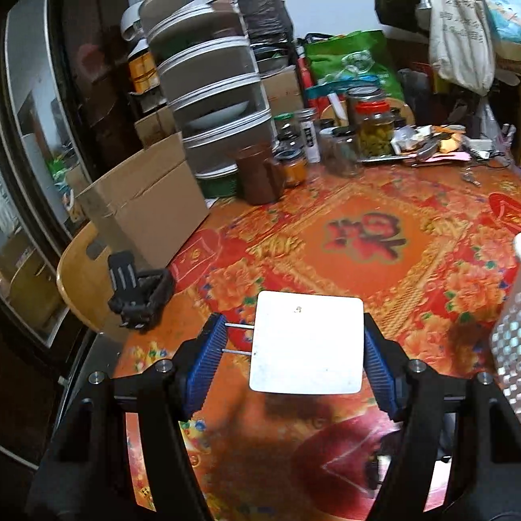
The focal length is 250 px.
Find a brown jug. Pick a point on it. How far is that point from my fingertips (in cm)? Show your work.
Where the fingertips would meet: at (289, 315), depth ~ 13.1 cm
Brown jug: at (257, 172), depth ~ 46.7 cm
Ahead = object depth - fingertip depth = 46.7 - 13.1 = 33.6 cm
Right of the fingertips ~ -6.3 cm
Down from the fingertips ~ -19.1 cm
Distance = sqrt(ahead**2 + right**2 + down**2) = sqrt(33.6**2 + (-6.3)**2 + (-19.1)**2) = 39.2 cm
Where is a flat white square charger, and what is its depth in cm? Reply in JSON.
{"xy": [307, 343], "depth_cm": 9.9}
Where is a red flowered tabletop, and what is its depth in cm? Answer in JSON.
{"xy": [361, 241], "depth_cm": 35.4}
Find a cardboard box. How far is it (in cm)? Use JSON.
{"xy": [145, 204], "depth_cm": 36.8}
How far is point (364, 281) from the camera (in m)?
0.296
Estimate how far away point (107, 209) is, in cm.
29.9
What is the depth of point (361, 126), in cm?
51.6
